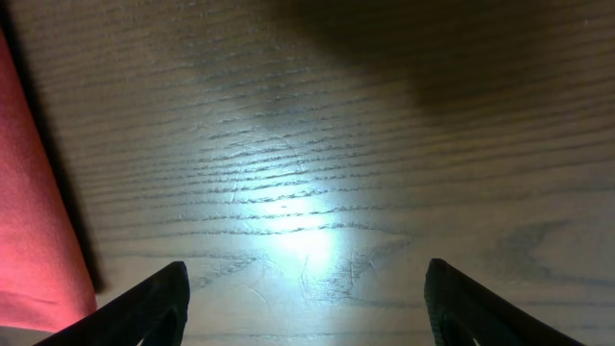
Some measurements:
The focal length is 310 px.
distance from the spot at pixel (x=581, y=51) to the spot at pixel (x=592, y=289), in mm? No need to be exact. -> approx 134 mm
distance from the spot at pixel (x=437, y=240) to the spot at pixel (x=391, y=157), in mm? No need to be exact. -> approx 55 mm
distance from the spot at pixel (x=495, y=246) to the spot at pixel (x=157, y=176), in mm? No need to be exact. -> approx 180 mm
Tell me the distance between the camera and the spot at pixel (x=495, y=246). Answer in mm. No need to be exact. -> It's 165 mm away.
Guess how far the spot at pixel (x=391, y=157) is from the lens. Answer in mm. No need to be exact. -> 148 mm, roughly.
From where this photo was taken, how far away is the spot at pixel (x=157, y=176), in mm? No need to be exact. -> Looks like 156 mm.
